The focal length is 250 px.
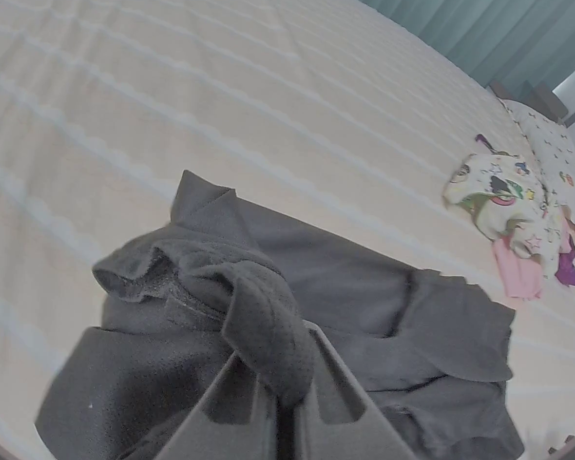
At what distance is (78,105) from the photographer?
0.189 m

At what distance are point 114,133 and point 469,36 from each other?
169.1cm

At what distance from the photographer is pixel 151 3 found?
0.295m

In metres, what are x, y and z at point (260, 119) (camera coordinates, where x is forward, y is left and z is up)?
(0.270, 0.031, 0.125)

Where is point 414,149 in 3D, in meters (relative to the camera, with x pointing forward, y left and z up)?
(0.369, -0.206, 0.125)

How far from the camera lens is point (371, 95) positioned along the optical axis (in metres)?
0.391

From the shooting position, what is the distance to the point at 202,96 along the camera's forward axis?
25.3 cm

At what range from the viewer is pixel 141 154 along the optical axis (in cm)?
20.1

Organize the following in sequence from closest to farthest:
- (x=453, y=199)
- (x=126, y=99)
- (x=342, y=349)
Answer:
1. (x=342, y=349)
2. (x=126, y=99)
3. (x=453, y=199)

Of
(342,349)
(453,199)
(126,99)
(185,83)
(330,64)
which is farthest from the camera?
(330,64)

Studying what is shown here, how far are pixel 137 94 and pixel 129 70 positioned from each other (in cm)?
4.6

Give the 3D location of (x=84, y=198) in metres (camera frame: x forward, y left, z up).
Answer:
(0.168, 0.163, 0.021)

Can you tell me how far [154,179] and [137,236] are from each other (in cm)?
5.3

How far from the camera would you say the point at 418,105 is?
0.457 metres

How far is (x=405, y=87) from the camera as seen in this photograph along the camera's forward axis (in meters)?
0.475

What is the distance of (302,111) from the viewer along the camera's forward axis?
0.302 m

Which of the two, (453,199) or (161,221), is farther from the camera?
(453,199)

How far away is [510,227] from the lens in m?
0.321

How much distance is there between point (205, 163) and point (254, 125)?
0.078 m

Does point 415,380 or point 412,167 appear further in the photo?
point 412,167

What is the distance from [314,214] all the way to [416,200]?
164 mm

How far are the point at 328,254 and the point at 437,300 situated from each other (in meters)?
0.124
